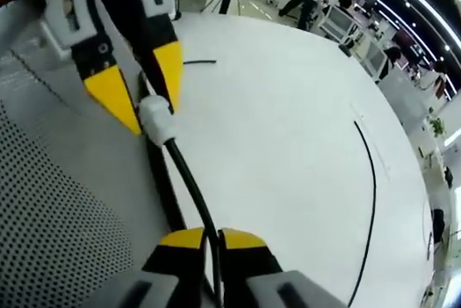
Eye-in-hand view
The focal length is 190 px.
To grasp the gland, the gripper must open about 1.9 centimeters.
